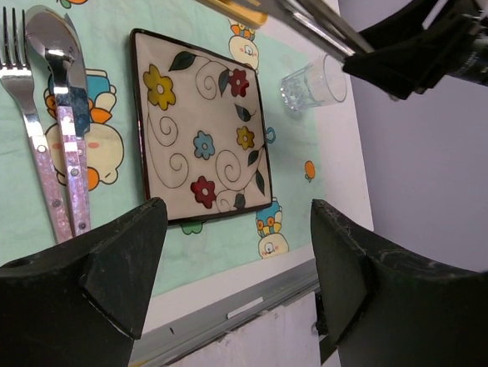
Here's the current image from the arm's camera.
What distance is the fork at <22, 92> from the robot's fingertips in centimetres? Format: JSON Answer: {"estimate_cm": 22.9}
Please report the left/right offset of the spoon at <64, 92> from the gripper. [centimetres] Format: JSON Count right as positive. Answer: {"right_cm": -15.7}
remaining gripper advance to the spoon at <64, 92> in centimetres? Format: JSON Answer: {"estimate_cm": 15.0}
